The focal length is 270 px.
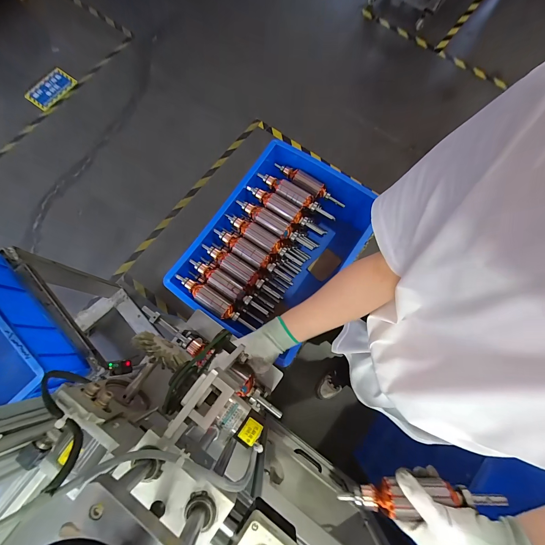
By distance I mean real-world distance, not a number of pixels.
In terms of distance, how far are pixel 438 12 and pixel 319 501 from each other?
2537 millimetres

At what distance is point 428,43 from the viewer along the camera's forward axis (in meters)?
1.604

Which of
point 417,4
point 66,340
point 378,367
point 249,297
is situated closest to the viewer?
point 378,367

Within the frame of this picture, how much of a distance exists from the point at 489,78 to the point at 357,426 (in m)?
2.342

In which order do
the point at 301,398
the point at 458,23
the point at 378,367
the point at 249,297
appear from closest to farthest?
the point at 378,367 < the point at 249,297 < the point at 301,398 < the point at 458,23

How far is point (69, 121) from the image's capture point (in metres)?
1.631

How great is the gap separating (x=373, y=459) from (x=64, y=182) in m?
2.107

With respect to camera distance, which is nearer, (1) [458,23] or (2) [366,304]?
(2) [366,304]

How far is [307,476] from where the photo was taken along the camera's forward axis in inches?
34.09

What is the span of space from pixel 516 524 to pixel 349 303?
0.329m

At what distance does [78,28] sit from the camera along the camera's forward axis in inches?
56.61

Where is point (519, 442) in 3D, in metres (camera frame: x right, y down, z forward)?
(0.259, 0.177, 0.266)

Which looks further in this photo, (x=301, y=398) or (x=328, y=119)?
(x=328, y=119)

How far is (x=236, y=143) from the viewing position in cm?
164.2

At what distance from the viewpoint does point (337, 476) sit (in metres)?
1.056

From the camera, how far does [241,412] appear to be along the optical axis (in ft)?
0.948

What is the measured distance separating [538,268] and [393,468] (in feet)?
4.376

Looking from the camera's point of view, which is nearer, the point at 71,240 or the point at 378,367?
the point at 378,367

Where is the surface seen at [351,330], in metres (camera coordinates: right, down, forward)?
(0.162, 0.117, 0.531)

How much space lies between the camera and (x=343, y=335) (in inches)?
21.76

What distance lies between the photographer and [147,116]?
4.898 feet

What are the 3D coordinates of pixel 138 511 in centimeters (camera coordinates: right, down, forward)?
(-10.5, 18.7, 20.5)

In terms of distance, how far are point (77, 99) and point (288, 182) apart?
64.40 inches
